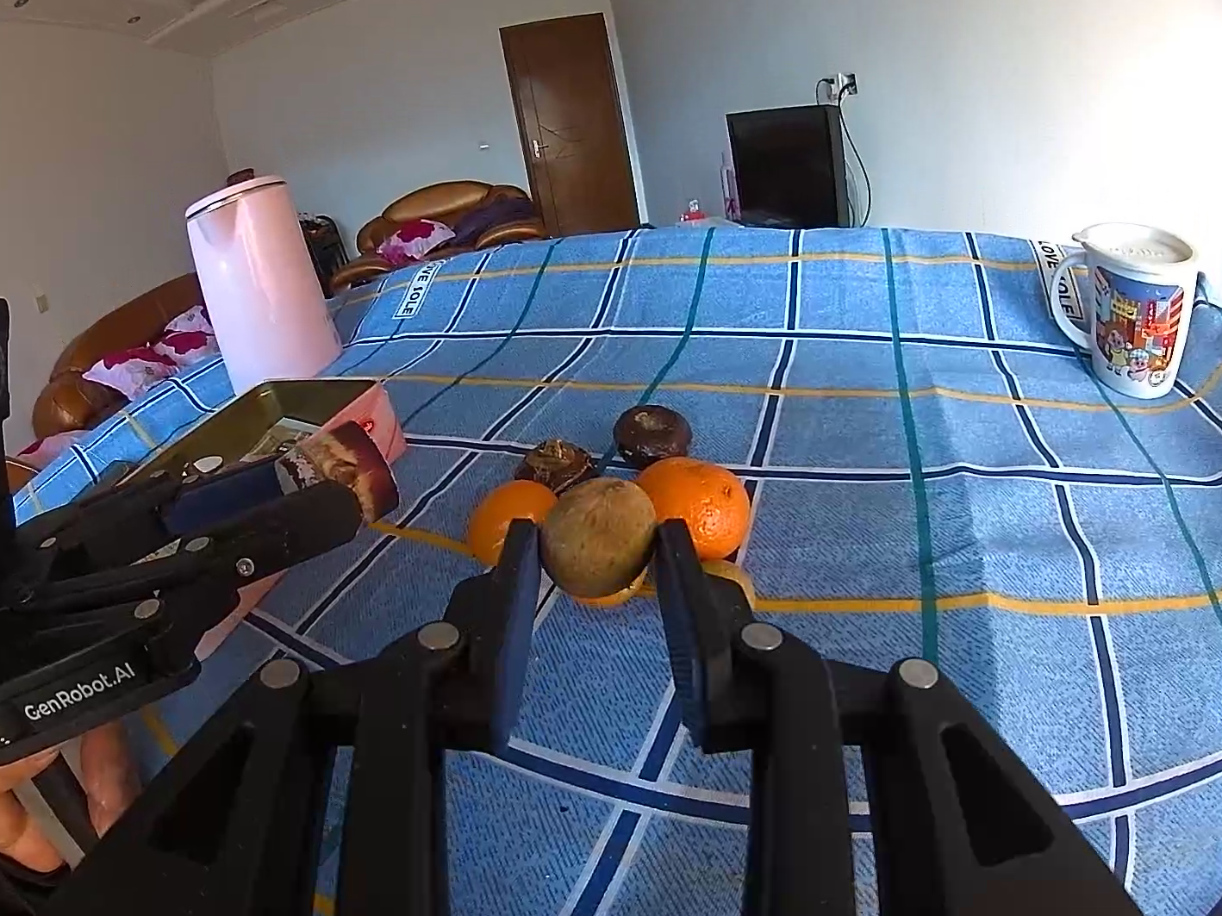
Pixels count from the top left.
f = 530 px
When the brown fruit at pixel [598, 529] is moved to the pink kettle, does it go right or left in the photo?
a. right b. left
b
Is the brown fruit at pixel [598, 529] closer to the camera than the pink kettle? Select closer if so, farther if not.
a. farther b. closer
b
Hey, in this wrist-cam shot, is the pink kettle down or up from the brown fruit at pixel [598, 529]?
a. up b. down
a
Is the brown fruit at pixel [598, 529] less than 0.4 inches wide from edge to edge?
a. No b. Yes
a
